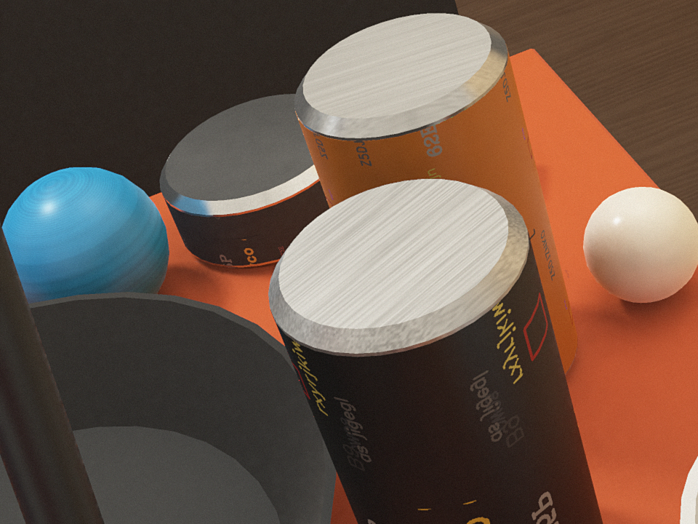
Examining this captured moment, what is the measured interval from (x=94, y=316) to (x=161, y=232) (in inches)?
2.18

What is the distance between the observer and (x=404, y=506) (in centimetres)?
34.7

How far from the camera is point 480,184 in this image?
0.402 m

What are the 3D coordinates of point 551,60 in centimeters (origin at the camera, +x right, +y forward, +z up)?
(34.2, 233.3, 34.0)

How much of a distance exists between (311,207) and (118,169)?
0.323m

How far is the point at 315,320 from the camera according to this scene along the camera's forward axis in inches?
12.72

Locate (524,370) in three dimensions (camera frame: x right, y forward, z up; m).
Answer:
(0.042, 0.332, -0.026)

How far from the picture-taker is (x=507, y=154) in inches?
15.98

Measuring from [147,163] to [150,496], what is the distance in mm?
408

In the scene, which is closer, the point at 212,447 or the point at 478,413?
the point at 478,413

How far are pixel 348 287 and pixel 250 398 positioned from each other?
14.1 centimetres

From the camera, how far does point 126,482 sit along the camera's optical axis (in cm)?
47.8

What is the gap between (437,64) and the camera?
0.403m

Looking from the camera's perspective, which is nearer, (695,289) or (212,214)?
(695,289)

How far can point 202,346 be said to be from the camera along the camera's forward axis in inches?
18.79

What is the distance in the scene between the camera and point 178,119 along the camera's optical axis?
838 mm

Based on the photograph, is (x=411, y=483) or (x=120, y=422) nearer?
(x=411, y=483)
